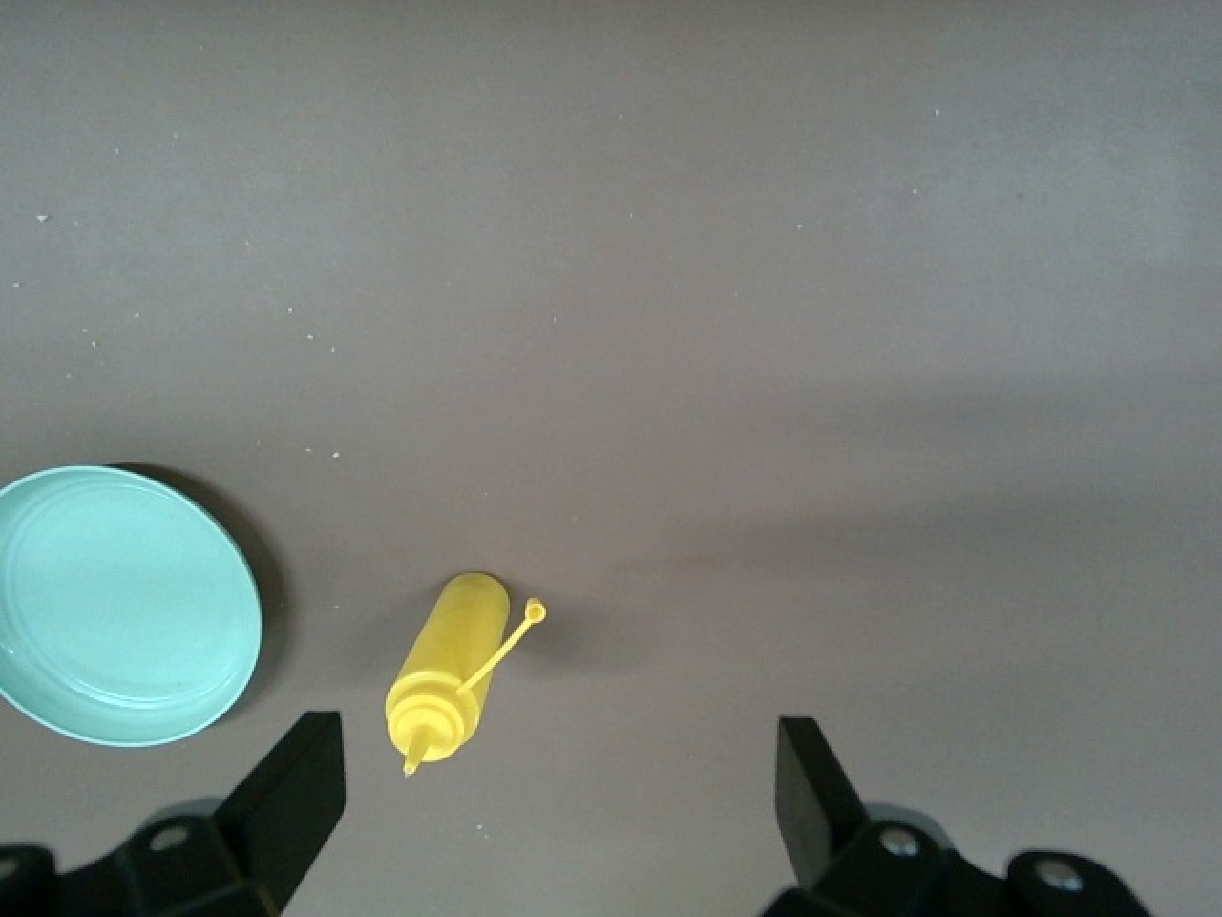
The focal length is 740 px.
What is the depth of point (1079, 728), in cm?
52.7
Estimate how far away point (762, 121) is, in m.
0.435
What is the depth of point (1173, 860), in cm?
55.3
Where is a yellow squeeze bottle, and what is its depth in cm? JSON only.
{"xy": [440, 692], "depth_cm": 36.7}
